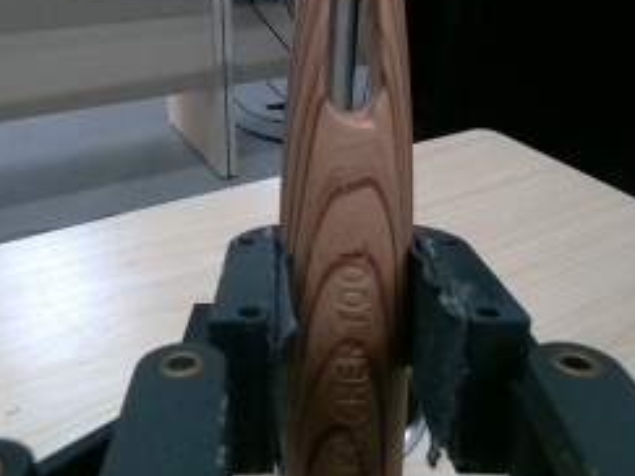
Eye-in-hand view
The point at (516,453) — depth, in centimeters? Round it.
about 8 centimeters
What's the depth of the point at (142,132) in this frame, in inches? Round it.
about 90 inches
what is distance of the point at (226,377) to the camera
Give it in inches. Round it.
about 3 inches
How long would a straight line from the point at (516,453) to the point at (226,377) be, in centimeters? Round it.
about 4 centimeters
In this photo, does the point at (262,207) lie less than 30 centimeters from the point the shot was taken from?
no
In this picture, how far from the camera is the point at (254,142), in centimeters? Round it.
about 232 centimeters
